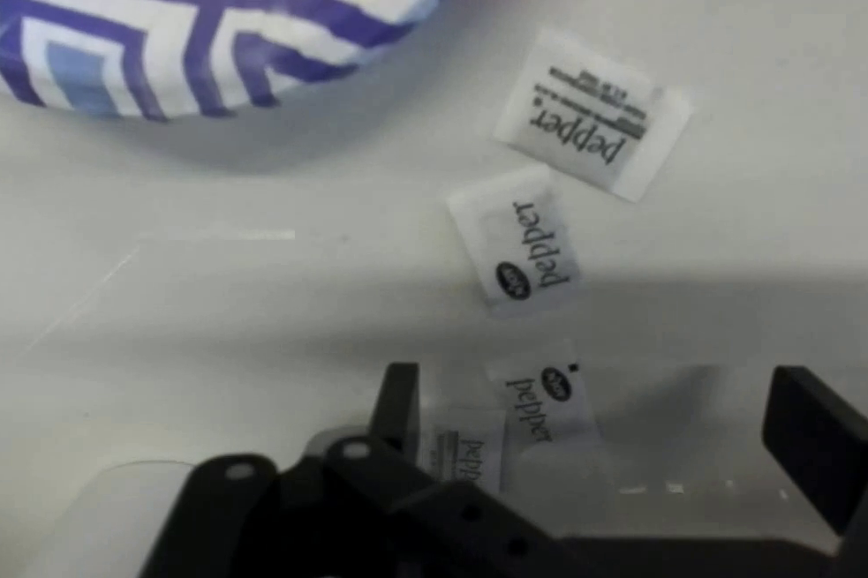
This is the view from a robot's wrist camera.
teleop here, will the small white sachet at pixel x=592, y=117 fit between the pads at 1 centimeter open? No.
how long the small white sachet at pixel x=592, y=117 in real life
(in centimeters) 4 centimeters.
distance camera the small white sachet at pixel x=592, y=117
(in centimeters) 15 centimeters.
